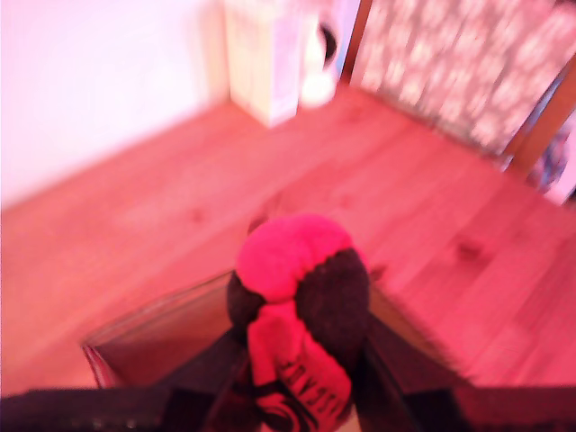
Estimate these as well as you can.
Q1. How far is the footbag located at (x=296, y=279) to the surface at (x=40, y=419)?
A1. It comes to 5.2 centimeters.

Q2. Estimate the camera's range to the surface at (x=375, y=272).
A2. The depth is 39.7 centimeters.

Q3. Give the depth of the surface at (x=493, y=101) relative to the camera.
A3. The camera is 53.5 centimeters from the surface at (x=493, y=101).

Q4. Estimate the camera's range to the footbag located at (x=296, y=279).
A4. 9.1 centimeters, roughly.

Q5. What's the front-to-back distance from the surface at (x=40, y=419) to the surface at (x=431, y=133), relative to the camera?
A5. 46.0 centimeters, approximately.

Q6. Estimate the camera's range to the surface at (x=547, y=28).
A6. Roughly 46.9 centimeters.

